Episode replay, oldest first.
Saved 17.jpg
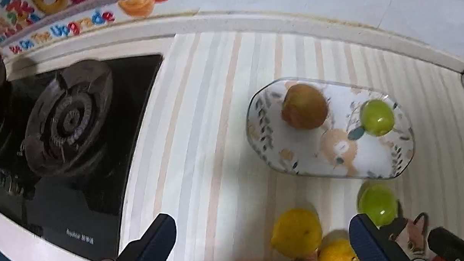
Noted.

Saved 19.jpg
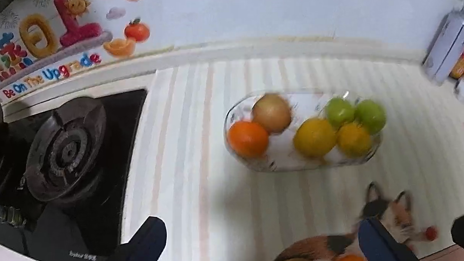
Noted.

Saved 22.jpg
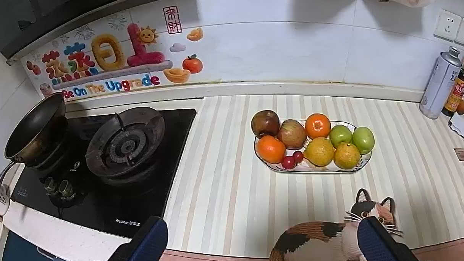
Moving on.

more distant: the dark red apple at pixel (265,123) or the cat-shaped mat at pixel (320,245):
the dark red apple
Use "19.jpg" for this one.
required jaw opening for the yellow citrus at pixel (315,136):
68 mm
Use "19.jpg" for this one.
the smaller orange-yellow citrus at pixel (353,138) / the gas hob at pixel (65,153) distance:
570 mm
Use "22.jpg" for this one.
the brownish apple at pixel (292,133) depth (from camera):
519 mm
